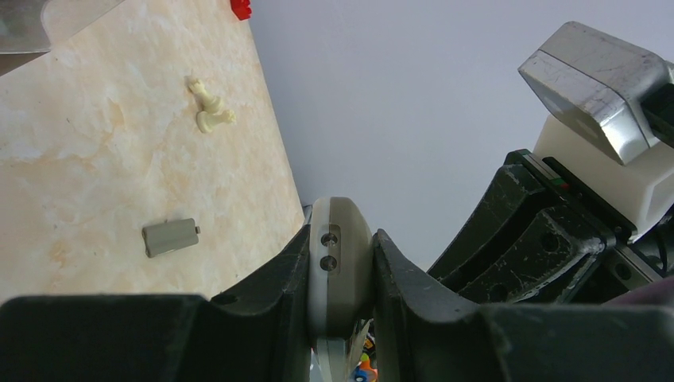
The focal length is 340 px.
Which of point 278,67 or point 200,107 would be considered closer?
point 200,107

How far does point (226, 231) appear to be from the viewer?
1.286 ft

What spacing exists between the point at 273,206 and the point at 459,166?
415 mm

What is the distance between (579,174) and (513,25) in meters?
0.62

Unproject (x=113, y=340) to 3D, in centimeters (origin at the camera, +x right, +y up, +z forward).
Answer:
(-2.1, -1.4, 3.1)

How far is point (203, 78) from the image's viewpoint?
40.7 cm

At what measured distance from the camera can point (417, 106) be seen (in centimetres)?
70.4

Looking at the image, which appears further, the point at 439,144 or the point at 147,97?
the point at 439,144

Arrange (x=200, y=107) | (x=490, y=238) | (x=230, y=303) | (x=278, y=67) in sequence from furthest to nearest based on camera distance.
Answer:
1. (x=278, y=67)
2. (x=200, y=107)
3. (x=490, y=238)
4. (x=230, y=303)

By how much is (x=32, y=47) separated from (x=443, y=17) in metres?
0.66

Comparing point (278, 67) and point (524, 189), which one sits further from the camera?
point (278, 67)

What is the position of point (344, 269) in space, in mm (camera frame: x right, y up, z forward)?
(1, -24, 104)

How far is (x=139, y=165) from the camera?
10.67 inches

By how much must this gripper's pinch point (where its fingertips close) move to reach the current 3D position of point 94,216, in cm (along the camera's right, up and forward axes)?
(-16.1, 0.3, 7.1)

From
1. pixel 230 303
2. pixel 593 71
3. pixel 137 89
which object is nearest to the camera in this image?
pixel 230 303

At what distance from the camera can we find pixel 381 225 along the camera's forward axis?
0.80 m

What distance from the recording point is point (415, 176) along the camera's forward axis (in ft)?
2.48

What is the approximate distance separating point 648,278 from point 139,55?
36.8cm

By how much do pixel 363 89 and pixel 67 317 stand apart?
70.5cm

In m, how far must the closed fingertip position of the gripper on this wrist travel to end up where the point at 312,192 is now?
0.64

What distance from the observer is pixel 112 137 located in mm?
248

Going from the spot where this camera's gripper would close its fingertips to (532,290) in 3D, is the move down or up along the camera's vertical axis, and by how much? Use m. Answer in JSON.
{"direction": "down", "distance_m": 0.021}

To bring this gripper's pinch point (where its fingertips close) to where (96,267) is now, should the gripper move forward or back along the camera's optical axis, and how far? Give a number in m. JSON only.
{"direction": "forward", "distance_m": 0.065}

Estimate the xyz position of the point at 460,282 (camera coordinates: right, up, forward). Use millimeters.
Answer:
(59, -45, 170)

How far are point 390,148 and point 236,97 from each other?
354 millimetres

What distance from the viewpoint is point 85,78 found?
235 mm

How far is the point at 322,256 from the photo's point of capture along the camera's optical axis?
0.350ft
